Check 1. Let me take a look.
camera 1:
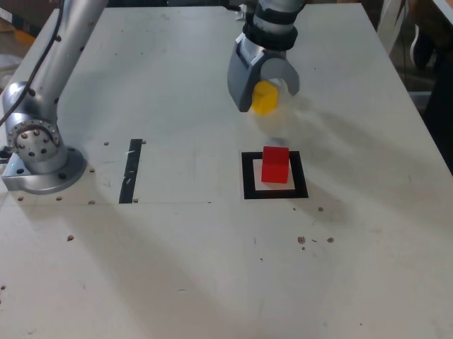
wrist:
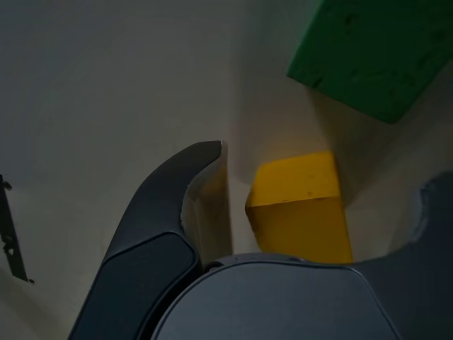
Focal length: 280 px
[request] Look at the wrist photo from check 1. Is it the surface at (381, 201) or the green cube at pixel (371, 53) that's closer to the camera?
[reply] green cube at pixel (371, 53)
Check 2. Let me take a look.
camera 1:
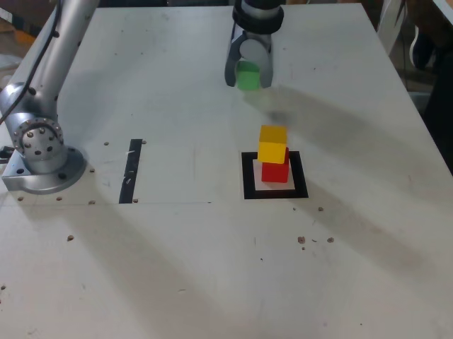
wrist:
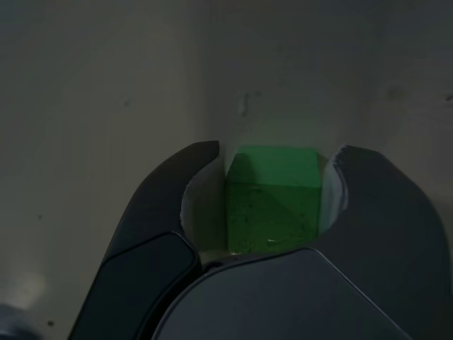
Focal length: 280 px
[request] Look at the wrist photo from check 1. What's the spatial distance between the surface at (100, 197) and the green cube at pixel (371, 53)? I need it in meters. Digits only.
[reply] 0.191
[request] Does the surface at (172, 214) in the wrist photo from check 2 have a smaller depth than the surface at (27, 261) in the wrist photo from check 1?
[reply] yes
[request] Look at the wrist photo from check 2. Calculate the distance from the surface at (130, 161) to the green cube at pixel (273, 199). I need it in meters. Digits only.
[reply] 0.103
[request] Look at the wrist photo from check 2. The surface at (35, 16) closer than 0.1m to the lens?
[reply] no
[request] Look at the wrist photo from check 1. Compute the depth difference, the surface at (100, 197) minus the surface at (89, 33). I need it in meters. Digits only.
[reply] 0.061
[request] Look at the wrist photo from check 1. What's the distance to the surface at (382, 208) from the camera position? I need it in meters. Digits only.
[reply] 0.149
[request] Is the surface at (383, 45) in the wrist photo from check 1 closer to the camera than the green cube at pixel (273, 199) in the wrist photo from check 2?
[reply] yes
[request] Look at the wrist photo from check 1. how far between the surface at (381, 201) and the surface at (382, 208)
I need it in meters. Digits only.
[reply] 0.005
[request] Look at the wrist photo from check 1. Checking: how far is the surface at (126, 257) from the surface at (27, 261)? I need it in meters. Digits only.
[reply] 0.288
